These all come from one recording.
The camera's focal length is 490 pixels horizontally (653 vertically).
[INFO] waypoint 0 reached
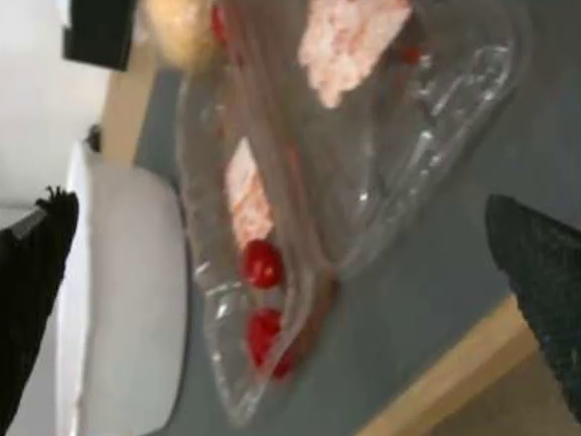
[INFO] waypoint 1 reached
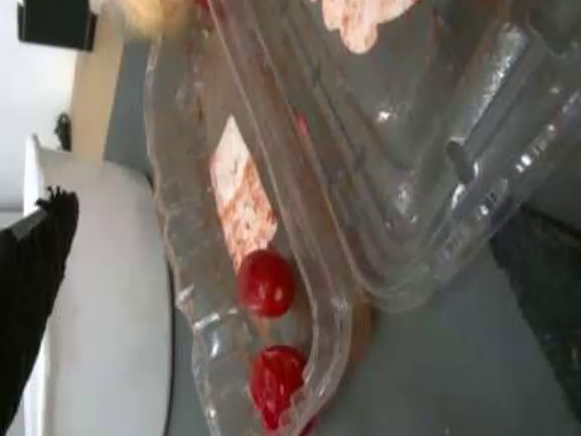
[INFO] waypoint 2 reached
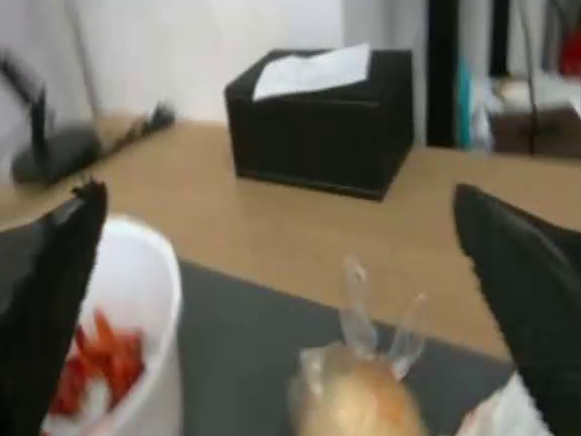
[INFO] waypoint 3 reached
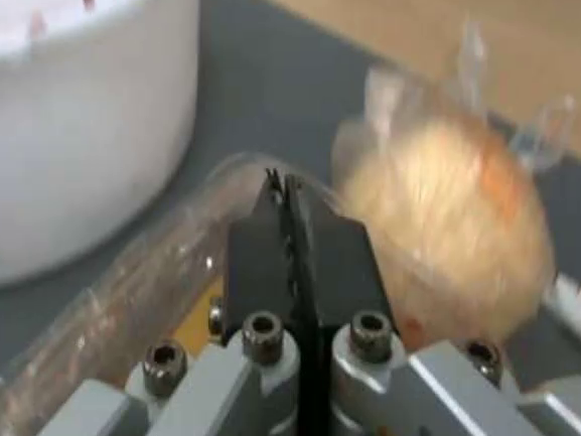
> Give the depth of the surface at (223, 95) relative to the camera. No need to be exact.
Approximately 308 millimeters.
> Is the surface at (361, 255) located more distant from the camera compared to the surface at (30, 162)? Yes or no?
No.
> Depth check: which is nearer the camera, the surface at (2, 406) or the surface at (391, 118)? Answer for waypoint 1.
The surface at (2, 406).
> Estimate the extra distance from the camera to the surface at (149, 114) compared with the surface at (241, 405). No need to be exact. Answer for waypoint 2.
Approximately 524 millimeters.
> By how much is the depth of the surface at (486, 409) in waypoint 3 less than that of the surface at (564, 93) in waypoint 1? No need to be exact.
44 millimeters.
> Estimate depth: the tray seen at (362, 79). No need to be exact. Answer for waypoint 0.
Approximately 228 millimeters.
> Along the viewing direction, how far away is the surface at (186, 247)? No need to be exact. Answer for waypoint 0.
Approximately 439 millimeters.
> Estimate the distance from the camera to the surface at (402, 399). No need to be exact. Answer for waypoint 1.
Approximately 163 millimeters.
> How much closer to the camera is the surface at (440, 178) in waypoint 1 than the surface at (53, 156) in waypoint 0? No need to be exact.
848 millimeters.
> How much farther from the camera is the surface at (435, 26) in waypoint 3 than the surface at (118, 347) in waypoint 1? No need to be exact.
53 millimeters.
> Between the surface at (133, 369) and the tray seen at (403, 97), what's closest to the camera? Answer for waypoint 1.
The tray seen at (403, 97).
